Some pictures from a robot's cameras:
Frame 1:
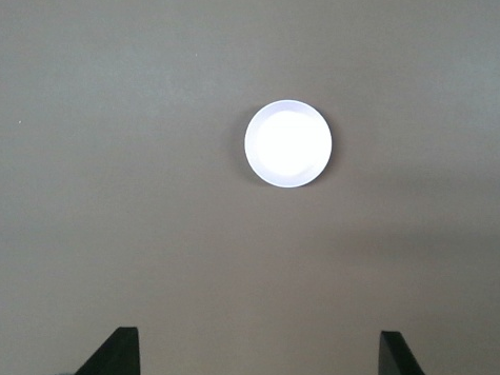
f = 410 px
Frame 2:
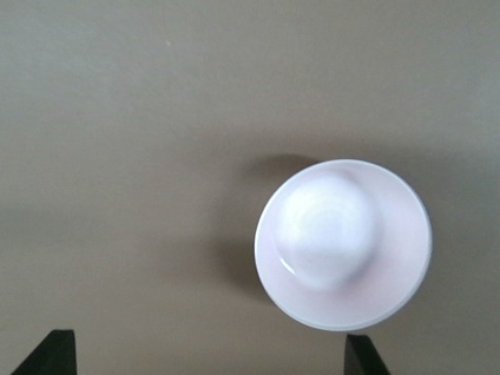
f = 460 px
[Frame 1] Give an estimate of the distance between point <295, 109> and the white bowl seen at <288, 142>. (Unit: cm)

5.0

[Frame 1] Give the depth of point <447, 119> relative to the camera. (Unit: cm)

57.3

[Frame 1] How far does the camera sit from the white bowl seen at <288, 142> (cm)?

59.7

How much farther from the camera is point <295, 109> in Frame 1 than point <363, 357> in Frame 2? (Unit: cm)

44.8

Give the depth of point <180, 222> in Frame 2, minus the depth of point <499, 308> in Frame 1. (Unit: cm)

-25.6

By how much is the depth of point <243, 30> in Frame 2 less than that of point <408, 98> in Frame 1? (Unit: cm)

25.0

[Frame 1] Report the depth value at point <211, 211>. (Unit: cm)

63.5

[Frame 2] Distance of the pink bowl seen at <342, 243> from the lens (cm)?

34.7

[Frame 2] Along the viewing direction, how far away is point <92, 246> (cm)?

34.9

